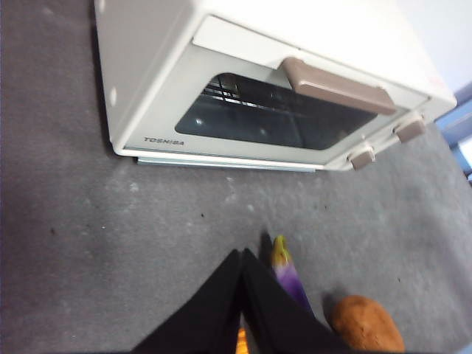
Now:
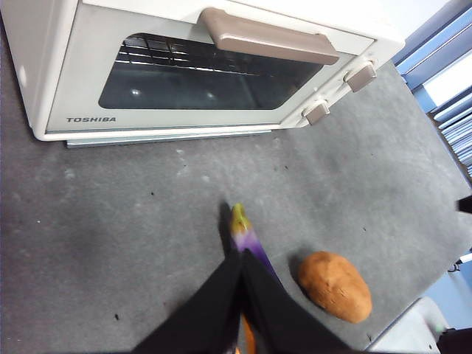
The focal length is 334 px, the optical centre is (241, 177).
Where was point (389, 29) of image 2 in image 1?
[442, 88]
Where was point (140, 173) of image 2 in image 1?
[193, 195]
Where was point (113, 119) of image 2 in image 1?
[182, 143]
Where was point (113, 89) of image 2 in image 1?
[189, 117]
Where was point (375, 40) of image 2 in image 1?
[428, 98]
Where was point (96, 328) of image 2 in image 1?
[141, 336]
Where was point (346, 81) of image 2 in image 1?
[395, 132]
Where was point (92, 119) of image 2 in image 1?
[164, 141]
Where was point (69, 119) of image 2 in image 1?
[146, 139]
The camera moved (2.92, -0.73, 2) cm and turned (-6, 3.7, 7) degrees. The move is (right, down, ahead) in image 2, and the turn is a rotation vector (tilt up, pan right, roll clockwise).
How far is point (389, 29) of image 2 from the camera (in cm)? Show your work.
Same point in image 1: (442, 88)
Lens distortion: small
Corrected for the turn = (442, 88) rotated by (6, -3.7, -7) degrees = (406, 30)
Parallax in x = 406 - 389 = 17 px
Pixels from centre = 406 - 241 = 165 px
Depth = (focal length * move right - pixels from centre * move ahead) / parallax = (334 * 2.92 - 165 * 2) / 17 = (975.28 - 330) / 17 = 645.28 / 17 = 38.0 cm
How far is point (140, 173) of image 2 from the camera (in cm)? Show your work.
Same point in image 1: (193, 195)
Lens distortion: small
Corrected for the turn = (193, 195) rotated by (6, -3.7, -7) degrees = (171, 167)
Parallax in x = 171 - 140 = 31 px
Pixels from centre = 171 - 241 = -70 px
Depth = (focal length * move right - pixels from centre * move ahead) / parallax = (334 * 2.92 - (-70) * 2) / 31 = (975.28 - (-140)) / 31 = 1115.28 / 31 = 36.0 cm
